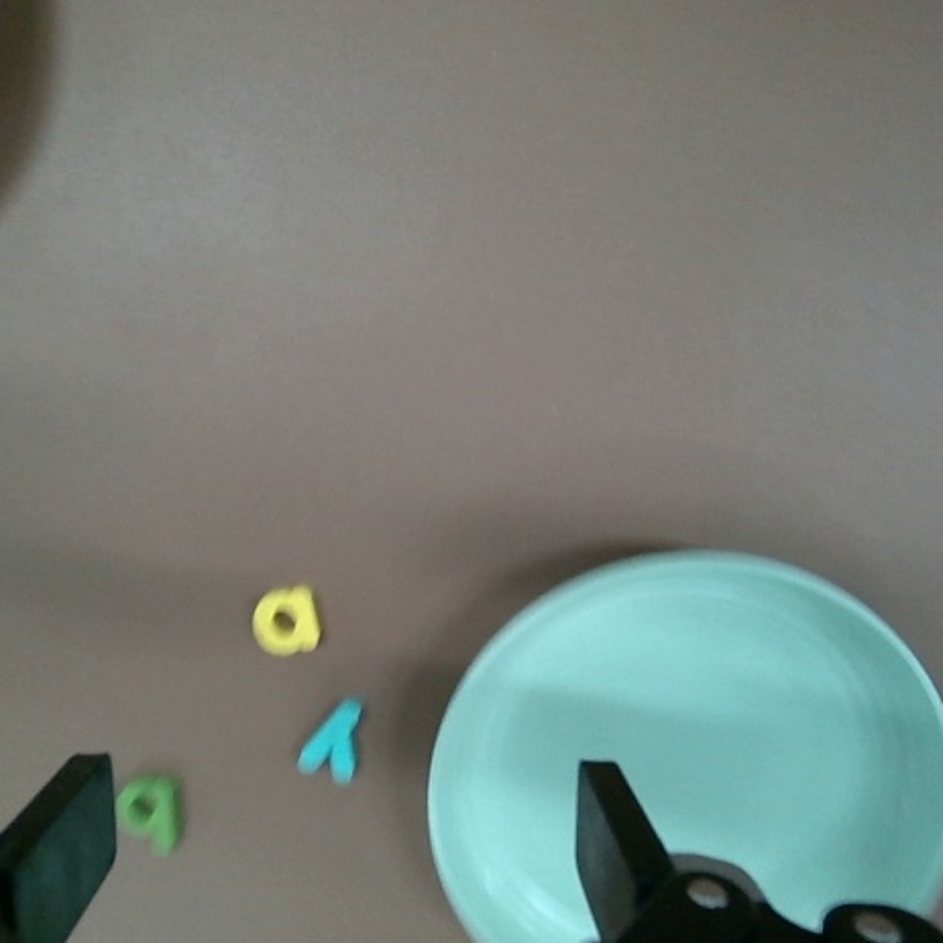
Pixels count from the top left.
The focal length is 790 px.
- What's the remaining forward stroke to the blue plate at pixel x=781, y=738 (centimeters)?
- The blue plate at pixel x=781, y=738: 14.4cm.
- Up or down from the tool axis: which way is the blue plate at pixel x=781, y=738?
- Move the gripper down.
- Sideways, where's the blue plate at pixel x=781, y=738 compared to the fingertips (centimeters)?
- About 16.4cm right.
